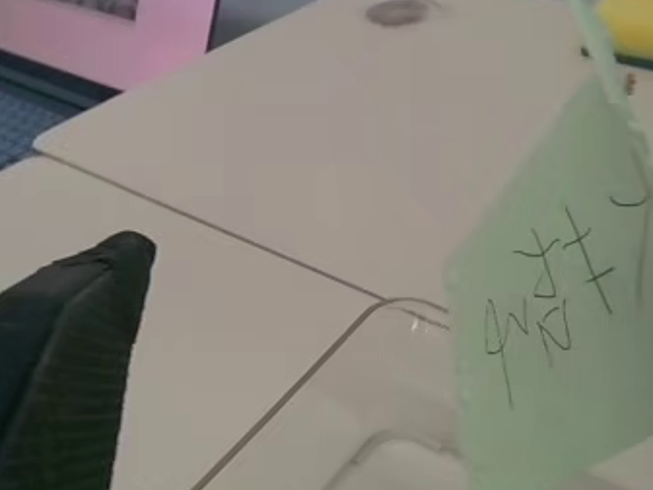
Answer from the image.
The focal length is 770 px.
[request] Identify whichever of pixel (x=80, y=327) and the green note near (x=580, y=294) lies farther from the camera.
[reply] the green note near (x=580, y=294)
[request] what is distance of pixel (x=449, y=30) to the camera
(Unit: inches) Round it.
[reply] 22 inches
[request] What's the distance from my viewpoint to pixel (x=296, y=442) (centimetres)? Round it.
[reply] 25 centimetres
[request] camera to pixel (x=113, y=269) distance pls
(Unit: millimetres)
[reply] 88 millimetres
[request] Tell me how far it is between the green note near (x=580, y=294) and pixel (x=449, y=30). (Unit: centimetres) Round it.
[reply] 49 centimetres
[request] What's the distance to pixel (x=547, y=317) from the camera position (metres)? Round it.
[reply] 0.12 metres
